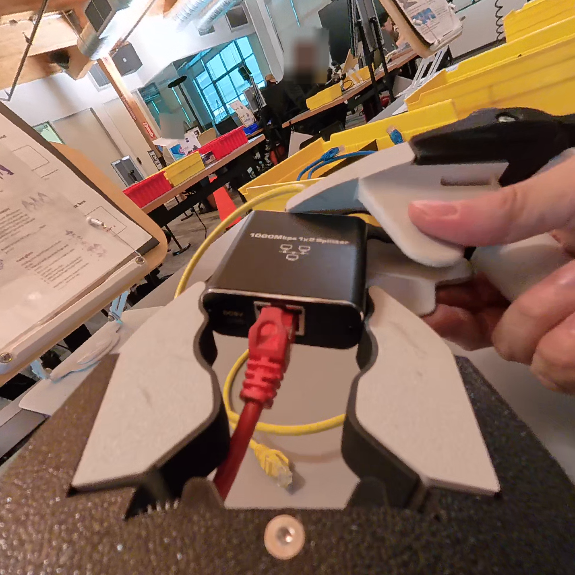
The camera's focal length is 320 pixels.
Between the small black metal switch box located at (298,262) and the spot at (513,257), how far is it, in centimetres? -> about 9.3 centimetres
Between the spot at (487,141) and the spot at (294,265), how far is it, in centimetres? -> about 9.4 centimetres
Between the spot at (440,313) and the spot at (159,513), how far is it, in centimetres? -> about 14.7 centimetres
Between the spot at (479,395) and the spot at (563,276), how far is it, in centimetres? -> about 7.3 centimetres
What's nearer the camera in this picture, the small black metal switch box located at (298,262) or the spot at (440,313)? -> the small black metal switch box located at (298,262)
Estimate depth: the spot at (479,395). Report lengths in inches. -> about 3.0 inches
